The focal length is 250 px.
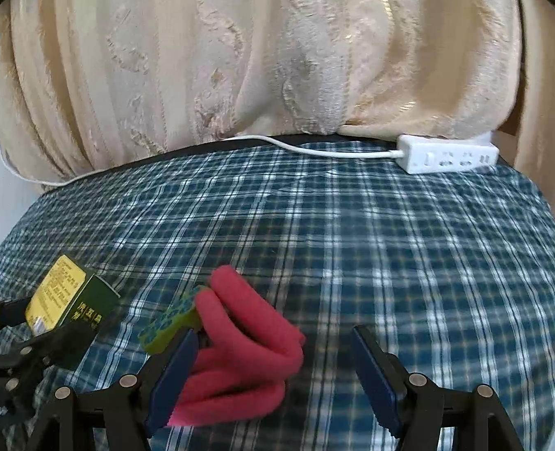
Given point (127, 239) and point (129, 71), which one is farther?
point (129, 71)

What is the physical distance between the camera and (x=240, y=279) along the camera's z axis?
0.151m

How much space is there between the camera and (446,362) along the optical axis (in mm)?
114

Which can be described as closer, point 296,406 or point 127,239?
point 296,406

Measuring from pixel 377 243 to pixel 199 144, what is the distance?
0.370 metres

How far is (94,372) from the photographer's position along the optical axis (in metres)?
0.132

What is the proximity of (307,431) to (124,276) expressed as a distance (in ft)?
0.680

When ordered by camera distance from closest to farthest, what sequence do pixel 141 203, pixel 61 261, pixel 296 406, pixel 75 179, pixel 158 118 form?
1. pixel 296 406
2. pixel 61 261
3. pixel 141 203
4. pixel 158 118
5. pixel 75 179

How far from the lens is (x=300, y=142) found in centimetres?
37.6

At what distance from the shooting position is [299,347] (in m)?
0.114

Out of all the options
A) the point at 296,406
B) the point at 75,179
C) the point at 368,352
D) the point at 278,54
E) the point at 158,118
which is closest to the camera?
the point at 368,352

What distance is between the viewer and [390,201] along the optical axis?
245 millimetres

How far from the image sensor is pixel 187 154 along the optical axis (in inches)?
16.66

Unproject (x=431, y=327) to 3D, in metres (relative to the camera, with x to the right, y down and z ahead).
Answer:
(0.103, 0.064, 0.135)

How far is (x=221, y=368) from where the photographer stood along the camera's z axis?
11.8cm

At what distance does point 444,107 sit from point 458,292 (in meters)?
0.227

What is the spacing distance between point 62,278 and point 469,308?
0.288 meters

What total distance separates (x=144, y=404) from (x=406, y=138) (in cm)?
34.1

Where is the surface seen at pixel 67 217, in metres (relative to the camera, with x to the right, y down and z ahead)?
(-0.387, -0.033, 0.349)

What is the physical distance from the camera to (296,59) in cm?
26.5

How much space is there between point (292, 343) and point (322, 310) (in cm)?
5.1

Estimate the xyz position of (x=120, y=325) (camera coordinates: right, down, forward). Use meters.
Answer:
(-0.130, 0.077, 0.166)

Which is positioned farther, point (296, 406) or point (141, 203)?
point (141, 203)
